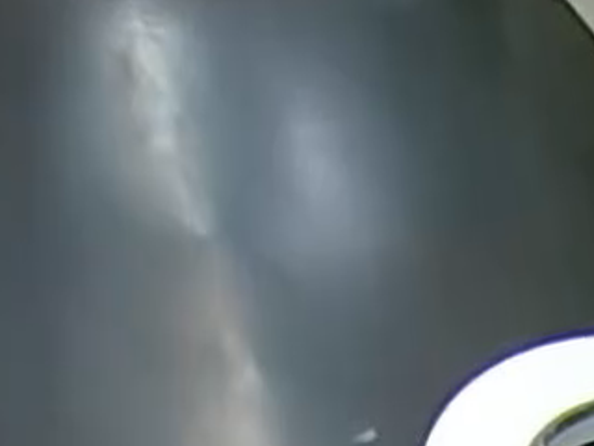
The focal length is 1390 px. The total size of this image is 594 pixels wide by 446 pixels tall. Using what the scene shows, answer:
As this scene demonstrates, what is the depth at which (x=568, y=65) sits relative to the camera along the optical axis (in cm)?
61.4

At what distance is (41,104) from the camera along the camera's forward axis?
105.9 centimetres

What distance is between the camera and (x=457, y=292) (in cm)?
94.1

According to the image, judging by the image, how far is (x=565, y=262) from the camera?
2.174 feet

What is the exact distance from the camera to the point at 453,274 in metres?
0.952

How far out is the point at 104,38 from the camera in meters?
0.987

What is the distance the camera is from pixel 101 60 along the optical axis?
40.03 inches

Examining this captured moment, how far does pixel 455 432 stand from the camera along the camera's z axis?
24.23 inches

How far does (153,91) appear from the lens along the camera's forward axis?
112.4 cm
